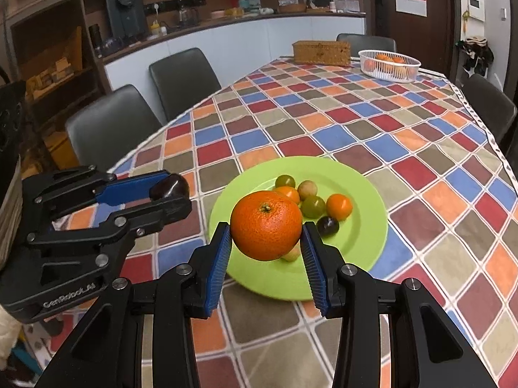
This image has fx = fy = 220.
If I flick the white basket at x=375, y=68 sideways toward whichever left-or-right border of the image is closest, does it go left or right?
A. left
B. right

B.

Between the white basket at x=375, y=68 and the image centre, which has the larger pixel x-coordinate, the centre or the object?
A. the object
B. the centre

A.

